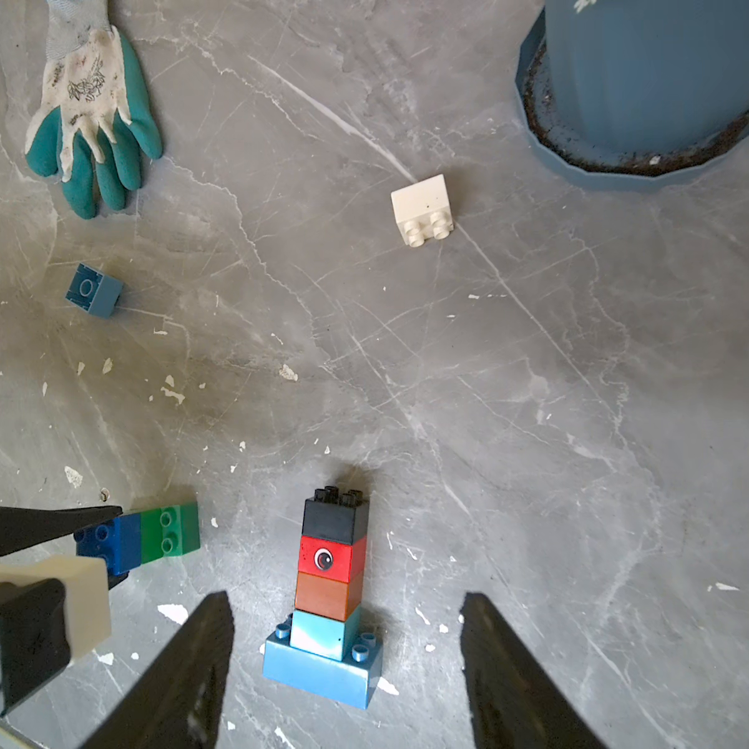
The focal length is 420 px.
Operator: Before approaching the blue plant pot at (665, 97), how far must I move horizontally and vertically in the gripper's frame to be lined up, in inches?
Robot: Right: 5.8 inches, then up: 4.3 inches
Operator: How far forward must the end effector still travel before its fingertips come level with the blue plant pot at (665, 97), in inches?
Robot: Roughly 6.4 inches
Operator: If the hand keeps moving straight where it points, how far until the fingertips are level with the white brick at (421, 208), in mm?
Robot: Roughly 203 millimetres
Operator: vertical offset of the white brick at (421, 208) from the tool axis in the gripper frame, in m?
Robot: Up: 0.059 metres
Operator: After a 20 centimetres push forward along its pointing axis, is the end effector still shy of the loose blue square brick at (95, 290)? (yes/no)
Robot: Yes
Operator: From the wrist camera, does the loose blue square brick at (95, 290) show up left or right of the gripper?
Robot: Left
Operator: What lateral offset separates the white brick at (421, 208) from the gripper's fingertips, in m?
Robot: Right: 0.048 metres
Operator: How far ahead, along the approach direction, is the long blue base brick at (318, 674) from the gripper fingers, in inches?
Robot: Roughly 3.1 inches
